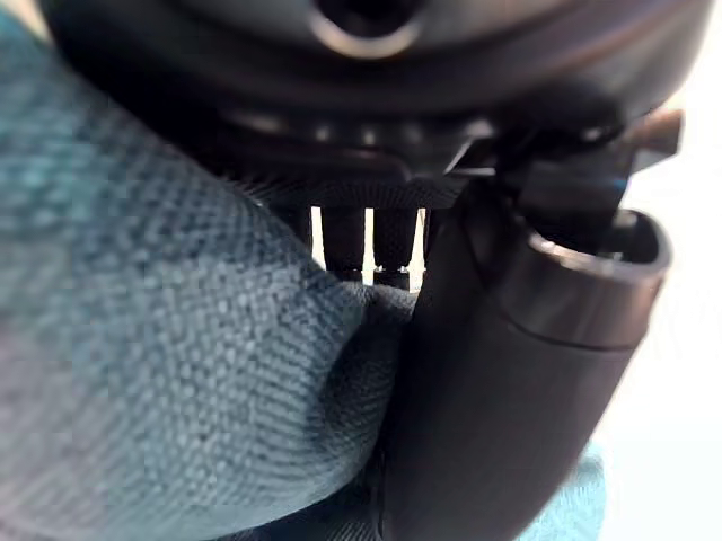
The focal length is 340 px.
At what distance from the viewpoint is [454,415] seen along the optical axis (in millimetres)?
60

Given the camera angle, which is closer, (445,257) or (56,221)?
(56,221)

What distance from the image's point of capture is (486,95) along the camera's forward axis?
0.045 metres

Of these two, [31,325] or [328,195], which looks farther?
[328,195]

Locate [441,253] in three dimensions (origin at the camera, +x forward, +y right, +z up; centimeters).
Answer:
(6.1, 1.2, 0.6)

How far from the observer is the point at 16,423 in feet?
0.107

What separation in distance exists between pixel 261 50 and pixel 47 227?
3.0 cm

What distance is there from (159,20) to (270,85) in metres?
0.013

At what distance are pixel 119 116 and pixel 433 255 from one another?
0.051m

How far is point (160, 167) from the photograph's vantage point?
43 millimetres

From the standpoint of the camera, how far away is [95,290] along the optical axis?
37 millimetres

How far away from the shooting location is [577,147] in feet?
0.167

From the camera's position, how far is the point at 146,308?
4.0 cm

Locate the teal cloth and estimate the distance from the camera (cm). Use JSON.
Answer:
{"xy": [169, 373], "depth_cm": 4.2}

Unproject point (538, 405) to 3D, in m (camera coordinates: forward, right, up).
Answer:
(0.055, 0.027, -0.019)

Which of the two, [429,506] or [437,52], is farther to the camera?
[429,506]

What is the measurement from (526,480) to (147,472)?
6.0 cm

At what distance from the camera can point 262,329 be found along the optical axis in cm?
4.9
